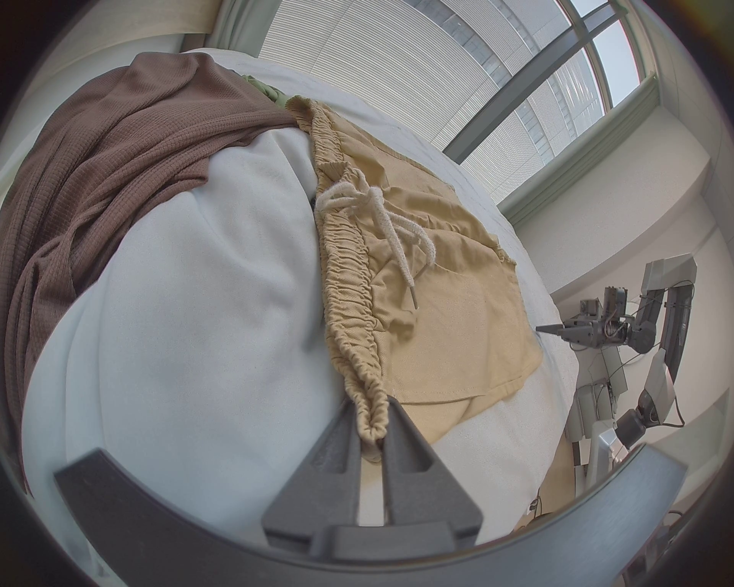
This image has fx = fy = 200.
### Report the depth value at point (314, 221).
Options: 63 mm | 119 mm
119 mm

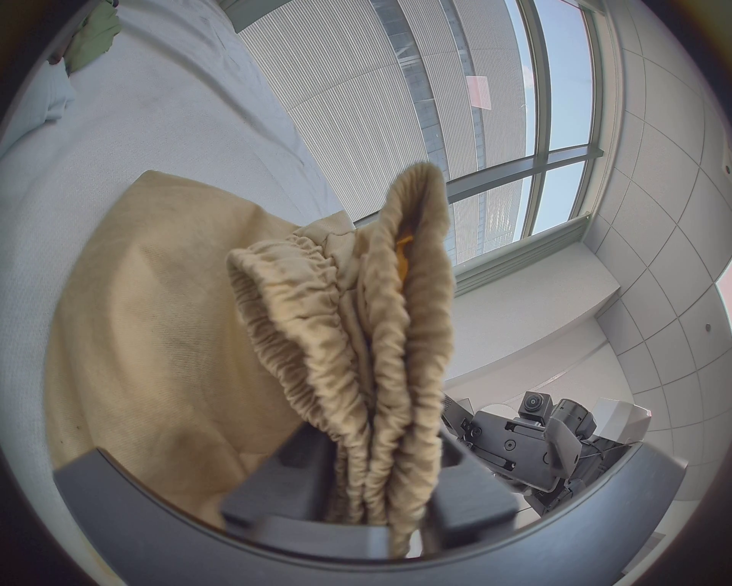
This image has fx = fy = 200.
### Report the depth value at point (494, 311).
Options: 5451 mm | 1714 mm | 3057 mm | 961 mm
1714 mm

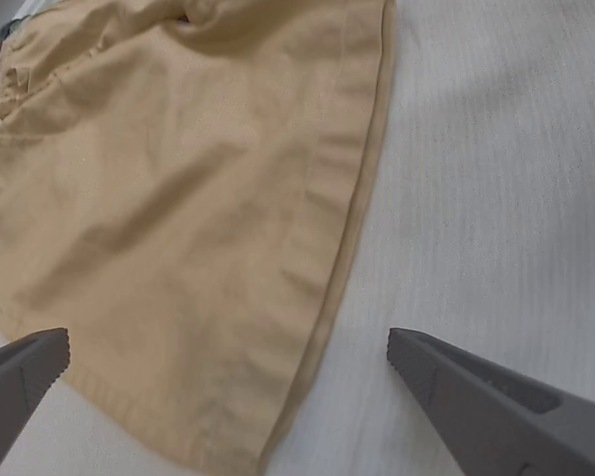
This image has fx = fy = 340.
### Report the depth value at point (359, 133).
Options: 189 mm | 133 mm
133 mm

